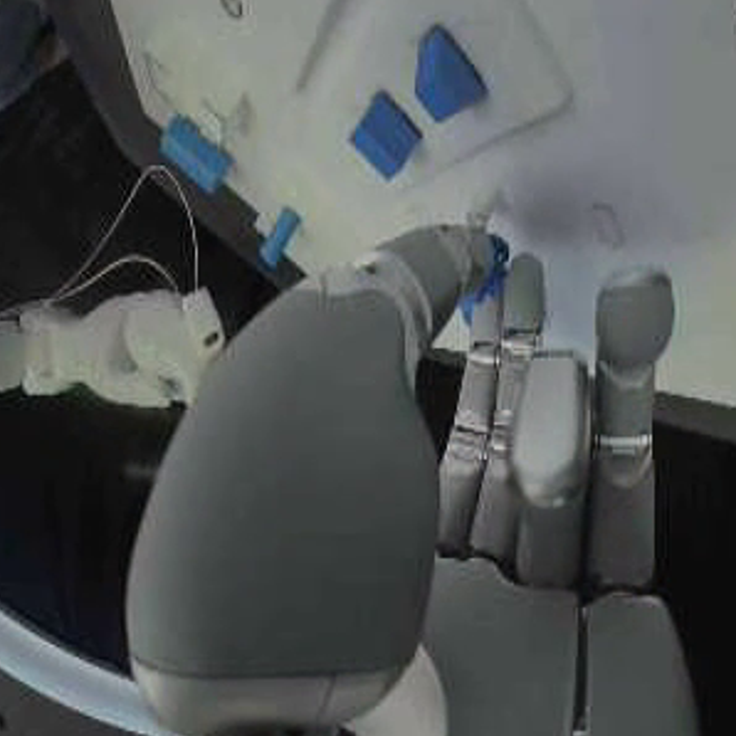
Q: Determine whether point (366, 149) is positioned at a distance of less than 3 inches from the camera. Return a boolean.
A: false
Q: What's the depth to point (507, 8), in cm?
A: 6.3 centimetres
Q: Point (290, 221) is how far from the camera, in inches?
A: 9.4 inches
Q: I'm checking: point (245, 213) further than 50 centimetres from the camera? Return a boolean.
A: false
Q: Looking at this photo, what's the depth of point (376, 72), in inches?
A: 4.1 inches
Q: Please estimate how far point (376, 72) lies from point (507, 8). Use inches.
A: 2.2 inches
